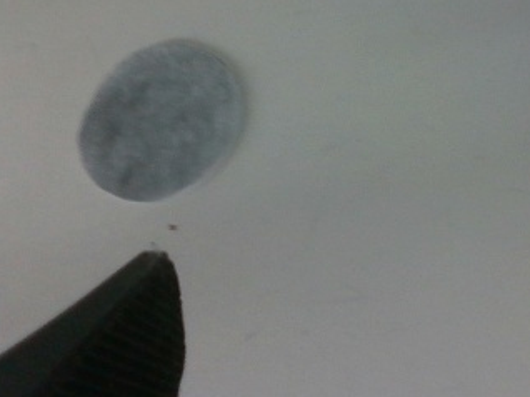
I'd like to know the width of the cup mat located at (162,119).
94 mm
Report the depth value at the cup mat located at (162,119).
393 mm
